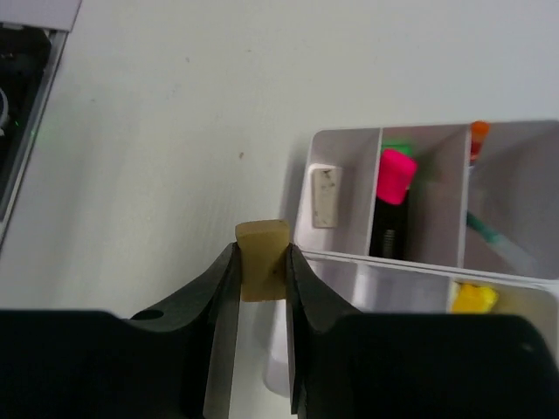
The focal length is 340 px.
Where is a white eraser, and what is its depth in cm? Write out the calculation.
Pixel: (325, 178)
Opposite edges: (326, 168), (326, 227)
Apparent size = 227 − 168 = 59 px
Actual size ≈ 5.4 cm
Distance from the camera = focal length × actual size / apparent size = 340 × 5.4 / 59 = 31.1 cm
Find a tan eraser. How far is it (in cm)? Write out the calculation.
Pixel: (263, 240)
Opposite edges: (261, 221), (268, 299)
Apparent size = √((268 − 261)² + (299 − 221)²) = 78 px
Actual size ≈ 3.5 cm
Distance from the camera = focal length × actual size / apparent size = 340 × 3.5 / 78 = 15.3 cm
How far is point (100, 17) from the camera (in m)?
0.368
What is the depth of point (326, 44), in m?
0.357
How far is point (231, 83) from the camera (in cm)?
35.0
